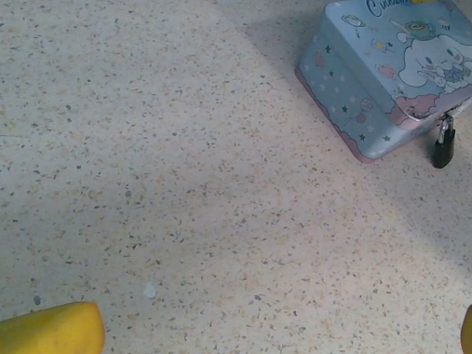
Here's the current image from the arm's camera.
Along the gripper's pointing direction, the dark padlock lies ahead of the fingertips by 27.9 centimeters.
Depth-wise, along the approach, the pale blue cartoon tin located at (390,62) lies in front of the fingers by 24.8 centimeters.
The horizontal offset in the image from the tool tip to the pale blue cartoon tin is 8.9 centimeters right.
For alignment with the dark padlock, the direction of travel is right.
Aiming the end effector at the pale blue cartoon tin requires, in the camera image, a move up.
